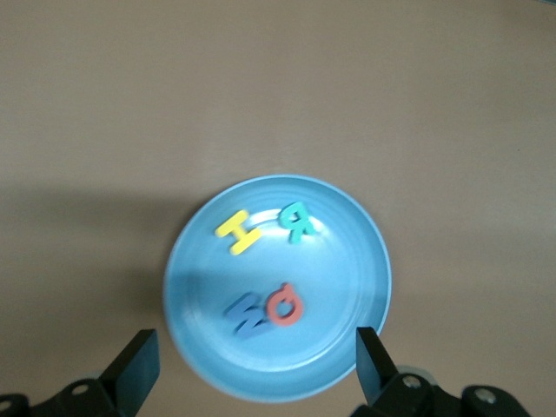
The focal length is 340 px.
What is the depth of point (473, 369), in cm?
35.0
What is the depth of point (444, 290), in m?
0.342
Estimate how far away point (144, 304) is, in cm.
29.1
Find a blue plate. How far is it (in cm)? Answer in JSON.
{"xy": [263, 319], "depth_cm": 30.4}
